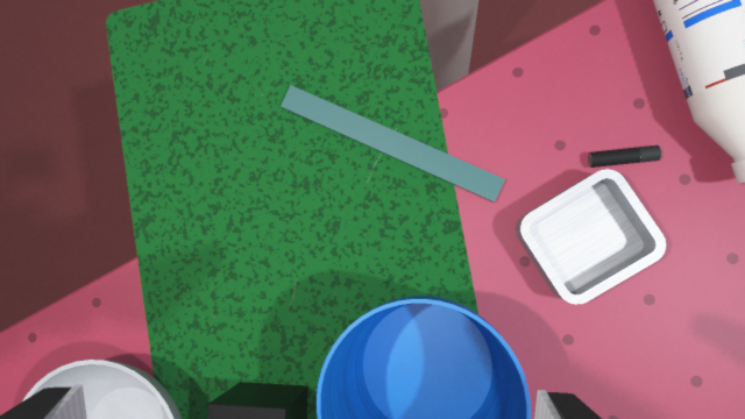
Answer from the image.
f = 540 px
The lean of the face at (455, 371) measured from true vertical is 90°.
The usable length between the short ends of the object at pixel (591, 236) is 2.4 inches.
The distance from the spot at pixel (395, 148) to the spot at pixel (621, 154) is 5.9 inches.
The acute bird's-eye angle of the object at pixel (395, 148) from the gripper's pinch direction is 24°.
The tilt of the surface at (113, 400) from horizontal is 5°.
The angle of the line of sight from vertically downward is 8°.
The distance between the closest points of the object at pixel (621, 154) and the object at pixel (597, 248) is 0.2 inches.
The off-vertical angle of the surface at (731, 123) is 36°.
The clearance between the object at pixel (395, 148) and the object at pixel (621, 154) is 2.2 inches.
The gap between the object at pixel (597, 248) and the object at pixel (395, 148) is 0.8 inches.
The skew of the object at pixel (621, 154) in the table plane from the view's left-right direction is 5°.
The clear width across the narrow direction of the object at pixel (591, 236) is 2.1 inches.
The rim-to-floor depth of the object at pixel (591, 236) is 0.9 inches.
